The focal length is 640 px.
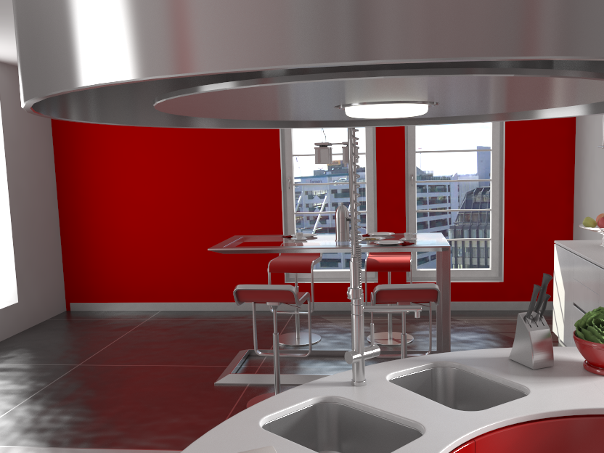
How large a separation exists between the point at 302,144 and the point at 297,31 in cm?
661

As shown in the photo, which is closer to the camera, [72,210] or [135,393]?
[135,393]

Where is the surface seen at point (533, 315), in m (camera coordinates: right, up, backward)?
(0.80, -0.31, -2.19)

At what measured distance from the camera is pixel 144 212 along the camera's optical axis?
707cm

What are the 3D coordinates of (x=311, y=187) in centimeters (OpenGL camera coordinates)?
(10, 41, -691)

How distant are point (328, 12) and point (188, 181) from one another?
6774 millimetres

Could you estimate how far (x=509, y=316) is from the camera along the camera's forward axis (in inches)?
251

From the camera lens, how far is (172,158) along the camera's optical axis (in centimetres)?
696

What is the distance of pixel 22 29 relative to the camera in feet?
1.49

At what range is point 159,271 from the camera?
711cm

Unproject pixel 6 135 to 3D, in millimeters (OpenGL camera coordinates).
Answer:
(-2824, 868, -6281)

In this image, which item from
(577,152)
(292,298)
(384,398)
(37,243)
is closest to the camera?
(384,398)

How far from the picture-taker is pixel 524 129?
21.1ft

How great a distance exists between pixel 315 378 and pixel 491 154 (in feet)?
10.7

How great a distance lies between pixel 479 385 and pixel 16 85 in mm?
5824

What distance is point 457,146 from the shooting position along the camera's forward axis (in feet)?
21.8

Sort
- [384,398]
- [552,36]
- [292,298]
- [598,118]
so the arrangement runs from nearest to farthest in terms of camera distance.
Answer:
[552,36], [384,398], [292,298], [598,118]

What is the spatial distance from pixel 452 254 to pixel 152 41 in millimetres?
6659

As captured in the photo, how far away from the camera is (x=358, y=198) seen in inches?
270

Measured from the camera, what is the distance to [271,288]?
3.91m

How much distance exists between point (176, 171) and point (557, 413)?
18.6ft

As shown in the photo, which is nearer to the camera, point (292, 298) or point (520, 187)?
point (292, 298)

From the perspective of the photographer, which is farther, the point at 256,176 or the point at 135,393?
the point at 256,176
